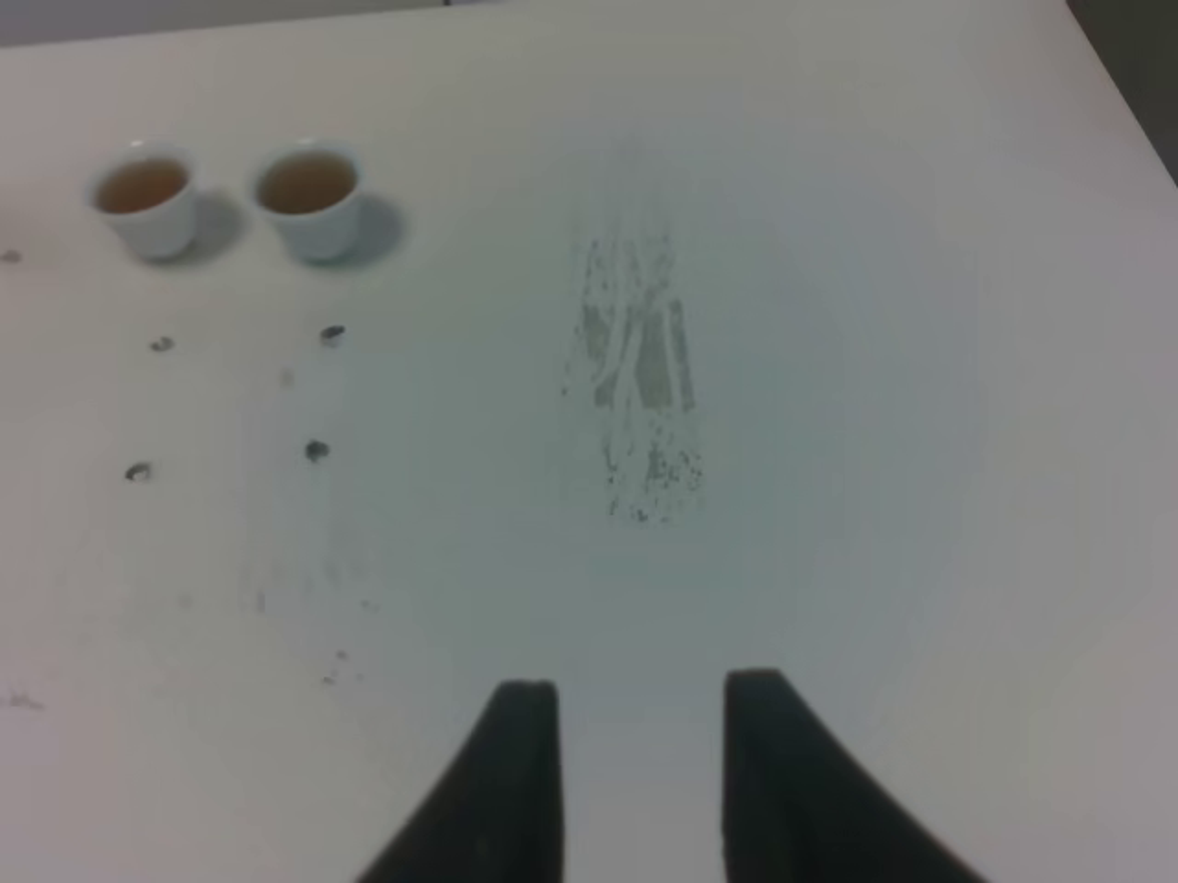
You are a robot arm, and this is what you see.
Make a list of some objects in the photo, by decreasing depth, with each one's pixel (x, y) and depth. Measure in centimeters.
1. white cup: [146, 194], 52.7 cm
2. white cup: [310, 190], 52.5 cm

